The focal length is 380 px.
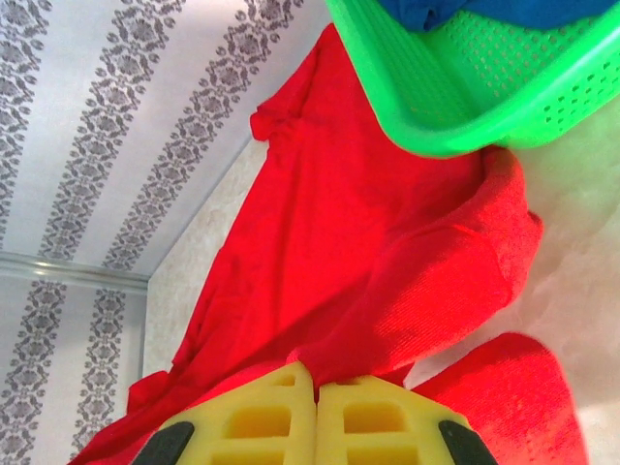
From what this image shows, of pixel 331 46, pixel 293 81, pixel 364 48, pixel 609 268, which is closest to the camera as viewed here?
pixel 609 268

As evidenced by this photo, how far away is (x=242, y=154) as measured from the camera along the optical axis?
2.139 feet

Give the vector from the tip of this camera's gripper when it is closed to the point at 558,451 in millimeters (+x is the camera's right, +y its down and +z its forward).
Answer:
(120, 69, 89)

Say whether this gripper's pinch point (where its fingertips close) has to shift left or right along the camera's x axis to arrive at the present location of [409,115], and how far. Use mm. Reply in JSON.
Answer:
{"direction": "right", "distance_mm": 60}

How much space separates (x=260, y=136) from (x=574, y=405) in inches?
19.29

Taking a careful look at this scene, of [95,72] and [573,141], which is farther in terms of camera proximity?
[95,72]

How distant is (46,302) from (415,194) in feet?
2.922

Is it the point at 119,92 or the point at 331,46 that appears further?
the point at 119,92

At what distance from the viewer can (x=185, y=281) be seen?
28.99 inches

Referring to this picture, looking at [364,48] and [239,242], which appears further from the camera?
[239,242]

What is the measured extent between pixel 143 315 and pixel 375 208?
815mm

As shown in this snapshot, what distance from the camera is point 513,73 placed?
0.276 m

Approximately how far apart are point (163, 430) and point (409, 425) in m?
0.040

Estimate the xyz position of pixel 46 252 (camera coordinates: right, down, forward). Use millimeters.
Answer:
(-601, 36, 858)

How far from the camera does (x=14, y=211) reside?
29.22 inches

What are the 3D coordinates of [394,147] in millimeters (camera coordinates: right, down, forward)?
(76, -80, 341)

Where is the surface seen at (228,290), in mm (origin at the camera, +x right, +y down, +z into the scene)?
(-119, 77, 552)

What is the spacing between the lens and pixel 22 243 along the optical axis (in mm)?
821

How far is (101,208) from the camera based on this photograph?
775 millimetres

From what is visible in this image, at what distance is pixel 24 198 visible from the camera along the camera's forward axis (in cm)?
72.0

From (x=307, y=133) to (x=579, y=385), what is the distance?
1.247 feet

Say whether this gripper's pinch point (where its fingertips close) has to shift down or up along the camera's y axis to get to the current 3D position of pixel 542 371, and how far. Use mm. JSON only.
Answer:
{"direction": "down", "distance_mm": 32}

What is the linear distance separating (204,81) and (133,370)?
0.679 metres

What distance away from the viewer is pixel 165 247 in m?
0.906

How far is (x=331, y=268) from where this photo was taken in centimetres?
38.5

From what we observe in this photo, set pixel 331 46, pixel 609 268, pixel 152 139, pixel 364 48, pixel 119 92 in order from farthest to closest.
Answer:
pixel 152 139, pixel 119 92, pixel 331 46, pixel 364 48, pixel 609 268

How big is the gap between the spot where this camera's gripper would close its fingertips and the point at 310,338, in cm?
29.1
